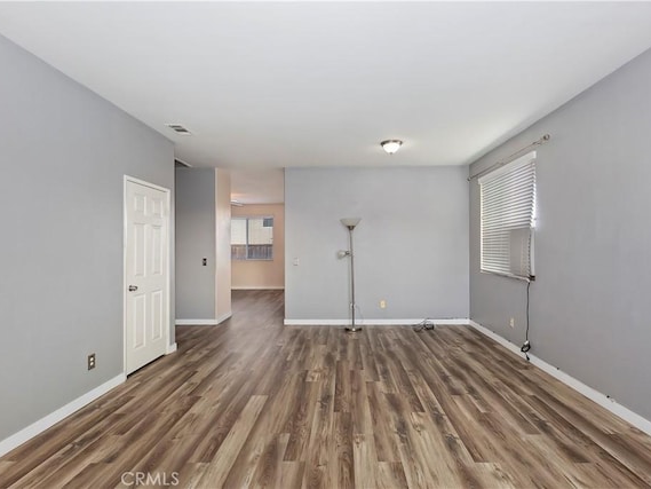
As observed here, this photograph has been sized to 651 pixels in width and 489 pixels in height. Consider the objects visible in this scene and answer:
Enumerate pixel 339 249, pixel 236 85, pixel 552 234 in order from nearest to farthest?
1. pixel 236 85
2. pixel 552 234
3. pixel 339 249

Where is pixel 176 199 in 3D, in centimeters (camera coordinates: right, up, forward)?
(-258, 78, 561)

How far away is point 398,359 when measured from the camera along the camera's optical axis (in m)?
3.71

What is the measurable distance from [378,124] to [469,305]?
139 inches

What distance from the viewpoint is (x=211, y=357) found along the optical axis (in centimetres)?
388

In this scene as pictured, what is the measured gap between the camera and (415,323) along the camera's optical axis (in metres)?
5.31

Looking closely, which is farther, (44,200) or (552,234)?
(552,234)

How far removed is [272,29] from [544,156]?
2986 millimetres

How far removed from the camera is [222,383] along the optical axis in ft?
10.3

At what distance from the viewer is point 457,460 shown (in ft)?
6.30

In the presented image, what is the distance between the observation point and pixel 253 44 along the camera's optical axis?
210cm

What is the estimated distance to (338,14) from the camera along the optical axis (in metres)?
1.81

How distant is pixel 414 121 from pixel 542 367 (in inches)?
115

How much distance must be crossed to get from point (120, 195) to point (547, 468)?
4040mm

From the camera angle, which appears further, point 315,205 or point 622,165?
point 315,205

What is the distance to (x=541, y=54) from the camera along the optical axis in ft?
7.06

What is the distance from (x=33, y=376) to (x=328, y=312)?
3782mm

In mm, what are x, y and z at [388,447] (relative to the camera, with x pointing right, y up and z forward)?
(416, -1330, 2065)

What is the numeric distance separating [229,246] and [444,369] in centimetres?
441

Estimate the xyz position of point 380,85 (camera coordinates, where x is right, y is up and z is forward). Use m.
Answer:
(0.46, 1.32, 2.61)

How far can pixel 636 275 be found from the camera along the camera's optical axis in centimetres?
223

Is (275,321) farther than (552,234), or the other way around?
(275,321)

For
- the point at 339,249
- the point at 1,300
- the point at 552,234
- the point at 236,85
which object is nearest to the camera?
the point at 1,300
